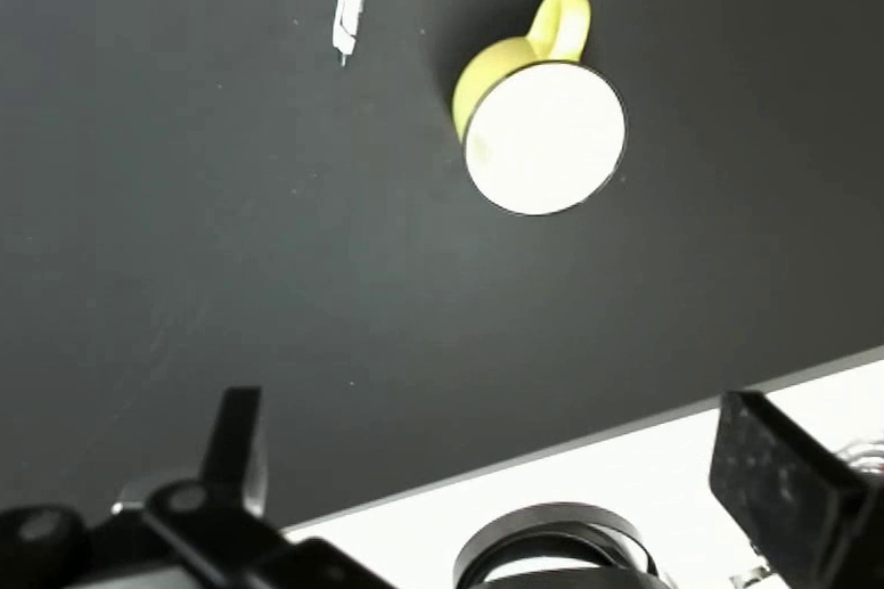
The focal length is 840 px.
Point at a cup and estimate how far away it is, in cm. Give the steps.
Location: (538, 107)
Edges: (457, 131), (608, 83)
Apparent size = √((608 - 457)² + (131 - 83)²) = 158 px
Physical size ≈ 8.7 cm
Distance from the camera = focal length · physical size / apparent size = 840 · 8.7 / 158 = 46.3 cm
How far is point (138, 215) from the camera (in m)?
0.60
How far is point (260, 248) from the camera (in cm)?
61.8
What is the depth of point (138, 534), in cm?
11.3
